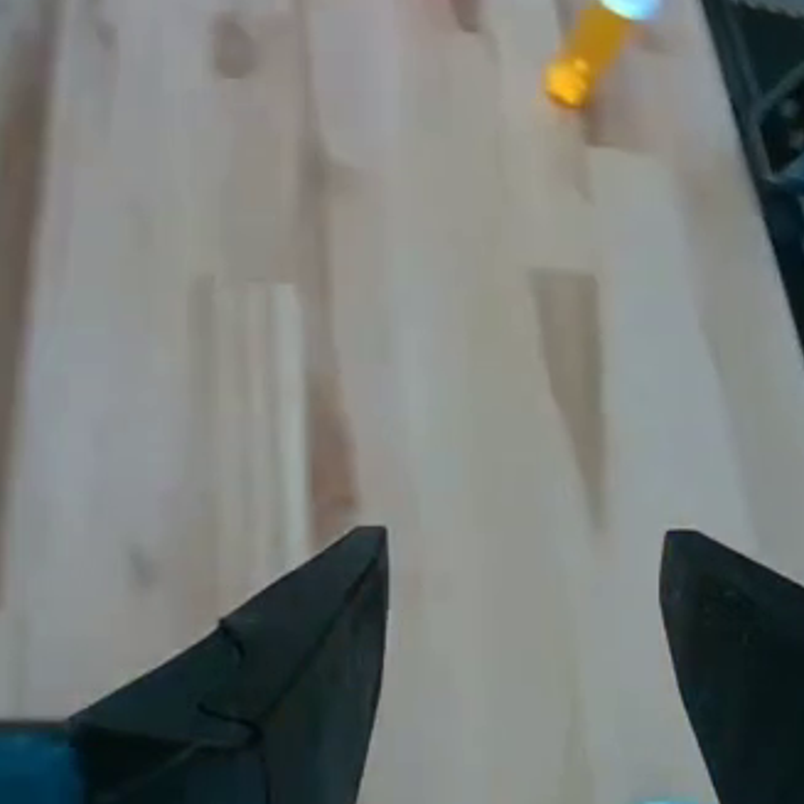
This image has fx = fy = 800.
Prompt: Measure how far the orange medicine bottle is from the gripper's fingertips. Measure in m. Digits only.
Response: 0.309

